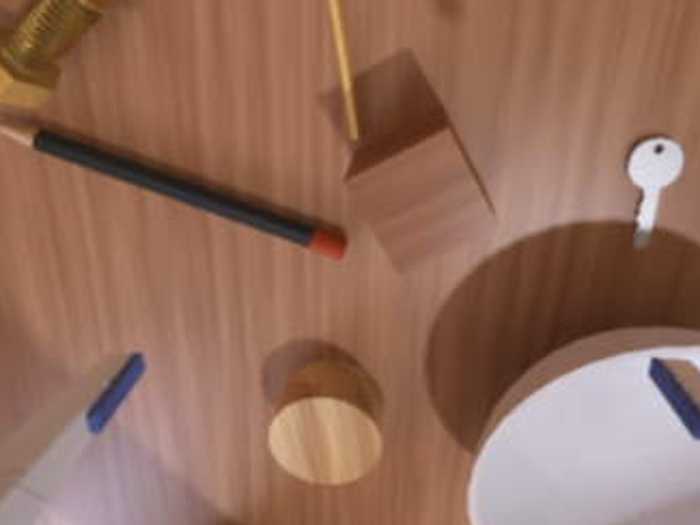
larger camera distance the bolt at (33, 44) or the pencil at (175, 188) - the pencil
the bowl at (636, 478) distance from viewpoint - 252 millimetres
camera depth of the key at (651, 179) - 187 millimetres
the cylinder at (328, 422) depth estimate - 232 millimetres
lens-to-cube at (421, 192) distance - 164 millimetres
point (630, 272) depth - 209 millimetres
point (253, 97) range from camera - 194 millimetres
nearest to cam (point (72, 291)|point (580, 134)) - point (580, 134)
